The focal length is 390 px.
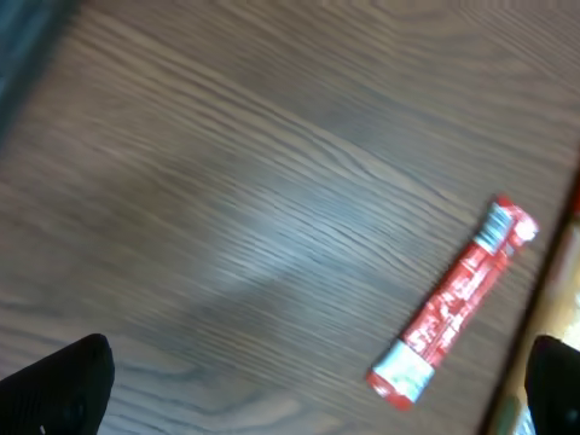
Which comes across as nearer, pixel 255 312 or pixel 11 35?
pixel 11 35

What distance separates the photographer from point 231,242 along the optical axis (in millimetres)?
234

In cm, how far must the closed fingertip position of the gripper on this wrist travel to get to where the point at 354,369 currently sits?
16.2

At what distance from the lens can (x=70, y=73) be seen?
226 millimetres

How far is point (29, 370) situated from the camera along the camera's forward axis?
0.077 metres

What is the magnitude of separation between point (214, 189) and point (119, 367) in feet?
0.367

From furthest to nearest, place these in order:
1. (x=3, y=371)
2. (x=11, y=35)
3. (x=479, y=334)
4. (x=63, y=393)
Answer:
(x=479, y=334) → (x=3, y=371) → (x=11, y=35) → (x=63, y=393)

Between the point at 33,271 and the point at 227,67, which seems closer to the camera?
the point at 33,271

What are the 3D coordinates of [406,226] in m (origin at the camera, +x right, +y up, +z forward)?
(0.077, -0.006, 0.253)

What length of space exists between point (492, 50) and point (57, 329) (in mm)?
332

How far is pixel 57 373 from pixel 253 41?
0.716ft

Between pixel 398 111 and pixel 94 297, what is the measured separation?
0.216 metres

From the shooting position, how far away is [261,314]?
23.4cm

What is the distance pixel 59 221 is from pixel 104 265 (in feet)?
0.109

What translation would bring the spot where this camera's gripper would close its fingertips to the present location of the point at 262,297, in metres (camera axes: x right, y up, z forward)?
(-0.021, -0.014, 0.140)

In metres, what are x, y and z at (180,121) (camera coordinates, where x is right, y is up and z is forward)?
(-0.064, 0.056, 0.234)

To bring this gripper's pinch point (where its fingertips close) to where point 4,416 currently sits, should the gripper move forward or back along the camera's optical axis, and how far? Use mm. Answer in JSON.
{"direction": "back", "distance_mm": 28}

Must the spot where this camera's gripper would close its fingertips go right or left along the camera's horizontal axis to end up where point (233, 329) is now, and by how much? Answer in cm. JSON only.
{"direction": "left", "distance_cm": 3.7}

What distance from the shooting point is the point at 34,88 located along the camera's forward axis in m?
0.222

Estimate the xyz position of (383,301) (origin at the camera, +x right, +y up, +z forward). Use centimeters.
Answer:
(6.0, -5.4, 24.7)

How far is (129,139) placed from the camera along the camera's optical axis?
22.8 cm

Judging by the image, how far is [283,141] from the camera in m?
0.243

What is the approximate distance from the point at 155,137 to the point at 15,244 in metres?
0.093

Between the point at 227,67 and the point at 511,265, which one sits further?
the point at 511,265

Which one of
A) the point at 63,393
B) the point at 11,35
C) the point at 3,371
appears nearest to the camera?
the point at 63,393

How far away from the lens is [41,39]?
22.3 centimetres

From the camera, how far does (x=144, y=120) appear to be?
0.231 meters
